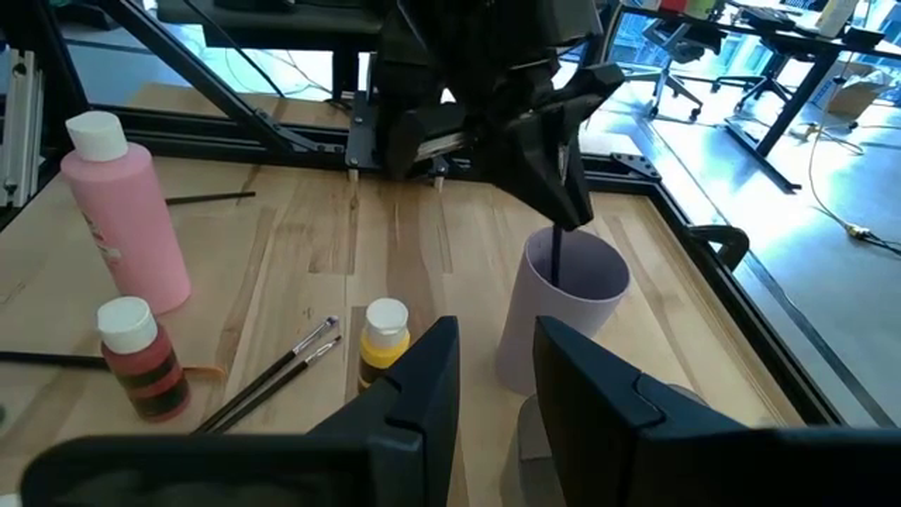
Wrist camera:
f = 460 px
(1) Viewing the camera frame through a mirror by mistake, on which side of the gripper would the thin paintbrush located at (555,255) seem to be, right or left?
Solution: left
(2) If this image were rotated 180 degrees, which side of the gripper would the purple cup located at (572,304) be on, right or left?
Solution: left
